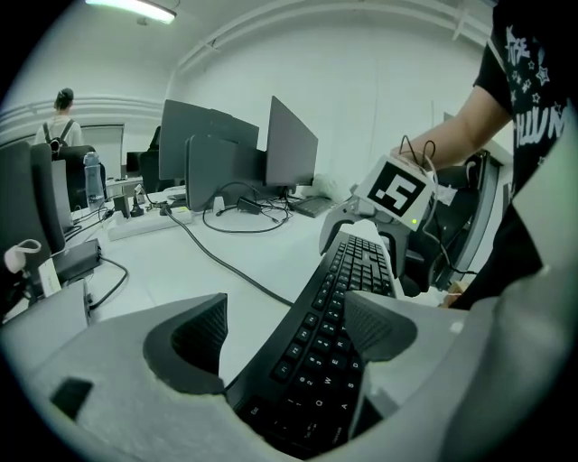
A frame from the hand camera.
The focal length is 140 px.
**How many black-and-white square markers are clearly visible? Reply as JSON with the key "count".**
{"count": 1}

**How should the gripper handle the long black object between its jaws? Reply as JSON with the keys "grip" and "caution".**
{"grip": "hold it gently by its long edges", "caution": "avoid pressing the keys or tugging any cable"}

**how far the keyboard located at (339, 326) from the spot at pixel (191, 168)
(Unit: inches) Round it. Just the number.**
19

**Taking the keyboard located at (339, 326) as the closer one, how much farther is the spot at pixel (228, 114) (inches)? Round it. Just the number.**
16

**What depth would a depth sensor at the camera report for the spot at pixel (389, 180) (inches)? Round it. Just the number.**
5

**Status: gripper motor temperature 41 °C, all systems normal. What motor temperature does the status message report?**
41 °C

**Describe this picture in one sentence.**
A fisheye view from a gripper shows its jaws around a black keyboard on a white desk, with monitors and cables behind it and a person at the right holding a device with a black-and-white square marker.

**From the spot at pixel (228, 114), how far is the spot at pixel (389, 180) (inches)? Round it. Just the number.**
31

